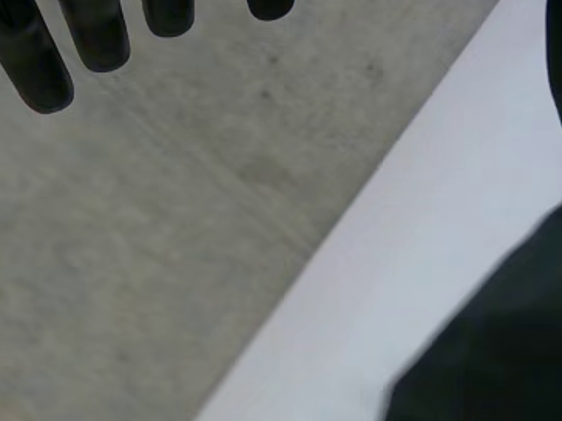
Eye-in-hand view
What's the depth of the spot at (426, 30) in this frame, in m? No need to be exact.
0.74 m

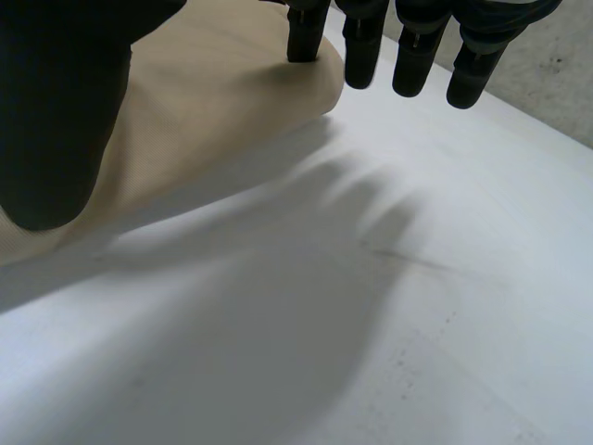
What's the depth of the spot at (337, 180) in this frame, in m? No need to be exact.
0.22 m

